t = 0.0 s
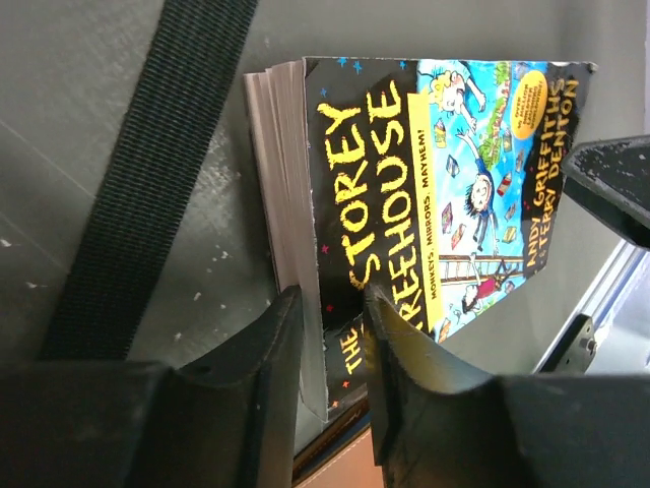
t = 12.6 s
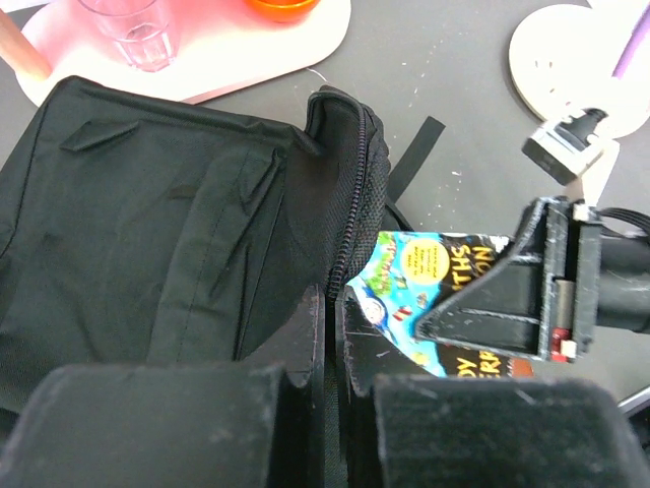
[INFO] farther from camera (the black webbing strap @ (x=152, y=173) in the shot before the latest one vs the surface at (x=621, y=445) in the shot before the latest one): black webbing strap @ (x=152, y=173) in the shot before the latest one
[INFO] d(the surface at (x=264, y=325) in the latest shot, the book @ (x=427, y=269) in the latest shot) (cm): 15
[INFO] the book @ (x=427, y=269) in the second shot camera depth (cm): 28
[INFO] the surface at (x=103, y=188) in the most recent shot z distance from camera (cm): 34
